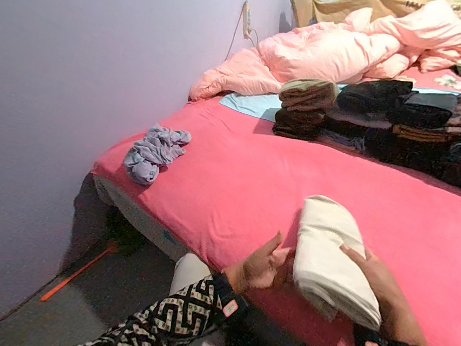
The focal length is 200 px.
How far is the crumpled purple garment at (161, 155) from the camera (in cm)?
81.9
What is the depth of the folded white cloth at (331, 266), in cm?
44.2
